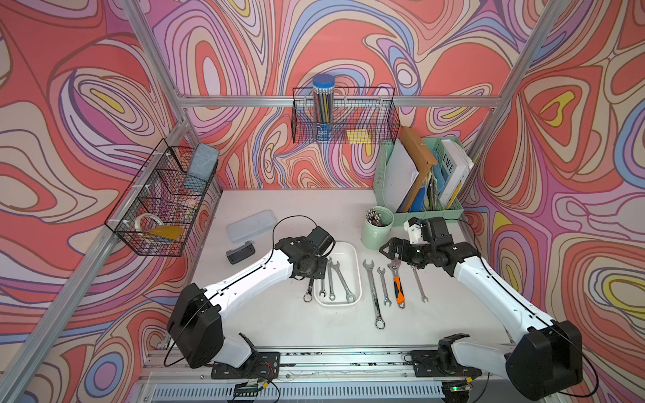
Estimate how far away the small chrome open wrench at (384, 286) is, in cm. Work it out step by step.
Endpoints: (380, 267), (388, 304)
Physical span ≈ 13.5 cm
Span in the image = √((388 - 380)² + (304 - 267)²) = 38 px
Focal length ≈ 250 px
Depth = focal length × physical span / span in the image = 250 × 13.5 / 38 = 88.8 cm
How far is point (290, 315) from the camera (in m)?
0.865
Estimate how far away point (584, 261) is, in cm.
63.3
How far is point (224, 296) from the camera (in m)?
0.447
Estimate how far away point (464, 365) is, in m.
0.616
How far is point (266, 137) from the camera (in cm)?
104.9
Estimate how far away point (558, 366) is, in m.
0.423
